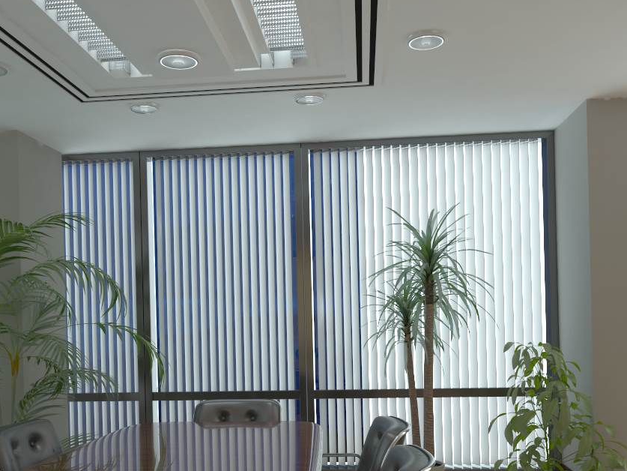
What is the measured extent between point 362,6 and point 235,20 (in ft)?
2.13

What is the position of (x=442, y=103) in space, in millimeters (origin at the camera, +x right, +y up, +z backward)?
(968, 984, -5154)

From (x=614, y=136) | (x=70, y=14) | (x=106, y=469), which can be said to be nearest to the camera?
(x=106, y=469)

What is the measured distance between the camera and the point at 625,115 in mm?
5137

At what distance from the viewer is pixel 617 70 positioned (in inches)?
181

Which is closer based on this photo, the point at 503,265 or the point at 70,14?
the point at 70,14

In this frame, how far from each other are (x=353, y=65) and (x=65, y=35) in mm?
1706

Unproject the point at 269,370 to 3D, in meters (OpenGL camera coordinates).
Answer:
(-0.42, -1.27, -6.11)

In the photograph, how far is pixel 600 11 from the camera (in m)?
3.70

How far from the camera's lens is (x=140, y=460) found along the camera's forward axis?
127 inches

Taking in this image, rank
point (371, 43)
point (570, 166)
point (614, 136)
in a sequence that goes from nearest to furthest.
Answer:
point (371, 43)
point (614, 136)
point (570, 166)

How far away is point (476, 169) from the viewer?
614 cm

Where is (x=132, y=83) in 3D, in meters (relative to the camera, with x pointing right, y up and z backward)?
(-1.21, 1.00, -4.53)

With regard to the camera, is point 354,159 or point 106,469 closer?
point 106,469

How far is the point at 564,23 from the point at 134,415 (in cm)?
482

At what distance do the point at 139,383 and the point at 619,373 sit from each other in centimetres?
409

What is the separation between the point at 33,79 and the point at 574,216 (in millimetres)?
4137

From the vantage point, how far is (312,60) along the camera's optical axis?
13.8 feet

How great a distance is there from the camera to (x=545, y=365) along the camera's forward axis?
5.92 metres

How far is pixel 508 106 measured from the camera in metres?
5.28

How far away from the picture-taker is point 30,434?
3.87 metres

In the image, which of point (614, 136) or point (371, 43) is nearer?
point (371, 43)

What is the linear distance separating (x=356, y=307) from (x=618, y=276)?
219 cm
